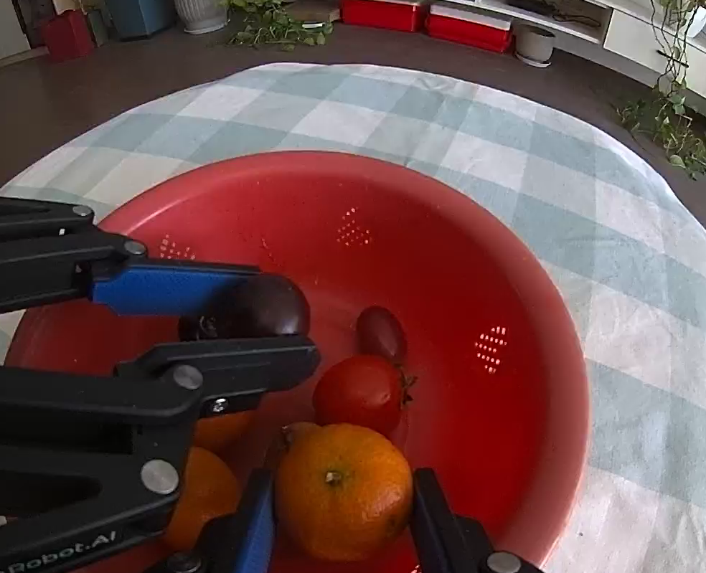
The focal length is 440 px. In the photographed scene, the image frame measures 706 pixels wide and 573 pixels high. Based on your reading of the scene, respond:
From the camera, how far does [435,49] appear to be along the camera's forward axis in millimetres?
1618

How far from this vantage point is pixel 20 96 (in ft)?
5.842

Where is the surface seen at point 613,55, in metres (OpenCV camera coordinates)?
(1.155, -1.112, 1.545)

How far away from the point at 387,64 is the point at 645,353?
157.8 cm

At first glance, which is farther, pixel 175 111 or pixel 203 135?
pixel 175 111

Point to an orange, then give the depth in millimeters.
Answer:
[344, 493], 97 millimeters

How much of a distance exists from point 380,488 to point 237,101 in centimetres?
33.0

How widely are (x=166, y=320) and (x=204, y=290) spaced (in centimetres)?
5.6

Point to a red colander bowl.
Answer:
[481, 260]

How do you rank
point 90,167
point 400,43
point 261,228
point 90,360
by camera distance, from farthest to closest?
1. point 400,43
2. point 90,167
3. point 261,228
4. point 90,360

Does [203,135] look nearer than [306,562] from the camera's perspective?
No

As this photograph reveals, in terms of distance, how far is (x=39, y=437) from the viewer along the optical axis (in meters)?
0.067

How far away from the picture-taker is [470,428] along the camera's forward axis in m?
0.149

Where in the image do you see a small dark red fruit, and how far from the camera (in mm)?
(381, 331), 178 mm

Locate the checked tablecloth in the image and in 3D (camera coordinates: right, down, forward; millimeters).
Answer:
[663,338], at (170, 20, 196)

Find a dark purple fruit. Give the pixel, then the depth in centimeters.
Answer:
(268, 310), 13.2 centimeters

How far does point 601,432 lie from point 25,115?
2394mm

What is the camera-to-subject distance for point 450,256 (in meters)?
0.170

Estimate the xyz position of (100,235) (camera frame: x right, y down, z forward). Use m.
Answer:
(-0.078, -0.019, 0.121)

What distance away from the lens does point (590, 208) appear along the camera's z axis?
0.260 m

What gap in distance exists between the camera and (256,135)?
30.1 centimetres

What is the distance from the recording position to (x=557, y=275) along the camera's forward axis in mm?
221

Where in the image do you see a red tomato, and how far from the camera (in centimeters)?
(361, 396), 14.7 centimeters
